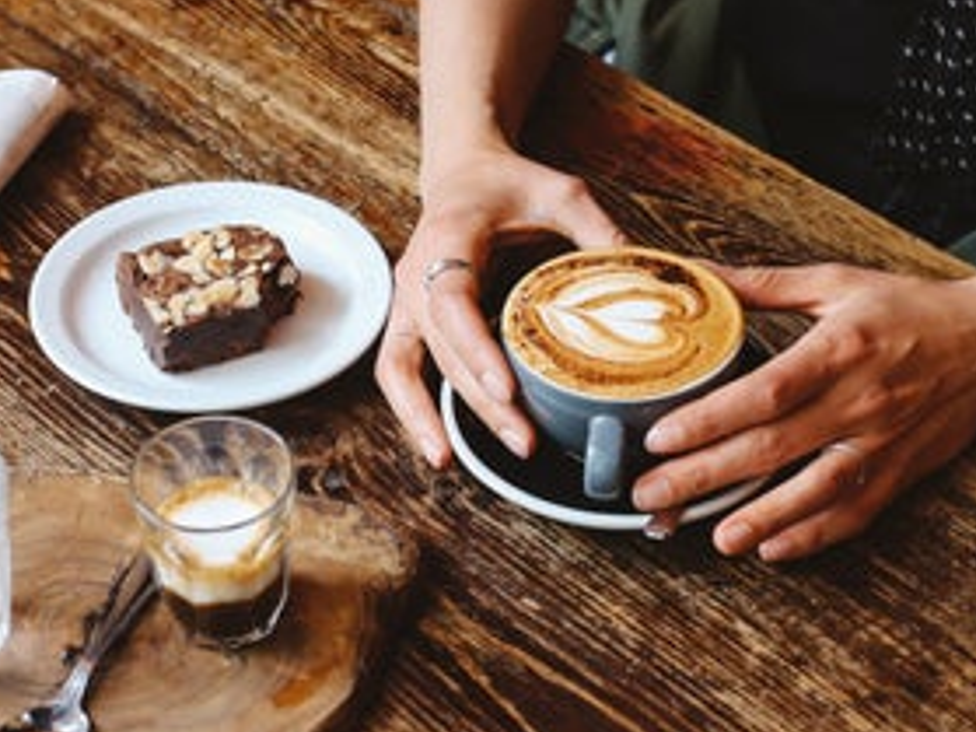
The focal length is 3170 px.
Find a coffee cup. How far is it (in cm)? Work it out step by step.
Position in the image: (617, 351)
Endpoints: (540, 429), (701, 264)
Size in the image = √((701 - 540)² + (429 - 264)²) = 231 px
Real size ≈ 8.5 cm
Distance from the camera = focal length × real size / size in the image = 3170 × 8.5 / 231 = 116.6 cm
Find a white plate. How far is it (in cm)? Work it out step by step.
Position in the image: (225, 383)
Endpoints: (29, 313), (390, 285)
Size in the image = √((390 - 29)² + (313 - 285)²) = 362 px
Real size ≈ 14.5 cm
Distance from the camera = focal length × real size / size in the image = 3170 × 14.5 / 362 = 127.0 cm
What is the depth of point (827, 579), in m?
1.17
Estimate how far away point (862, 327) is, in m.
1.21
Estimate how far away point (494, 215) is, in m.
1.27
